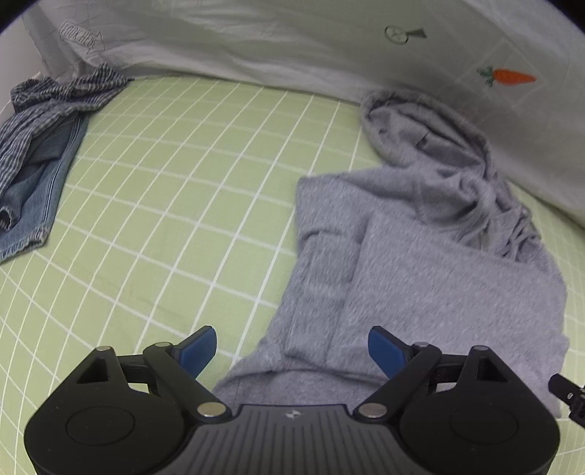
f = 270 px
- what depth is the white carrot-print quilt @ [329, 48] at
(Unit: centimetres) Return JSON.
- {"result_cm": 26.8}
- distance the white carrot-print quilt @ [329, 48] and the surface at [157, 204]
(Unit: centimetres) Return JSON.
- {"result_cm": 28.8}
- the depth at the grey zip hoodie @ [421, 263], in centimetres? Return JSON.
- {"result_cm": 21.1}
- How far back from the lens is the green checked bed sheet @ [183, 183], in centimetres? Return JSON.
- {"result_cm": 25.0}
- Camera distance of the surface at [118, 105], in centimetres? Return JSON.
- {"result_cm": 31.9}
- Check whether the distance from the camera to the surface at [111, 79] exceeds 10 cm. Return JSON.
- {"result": true}
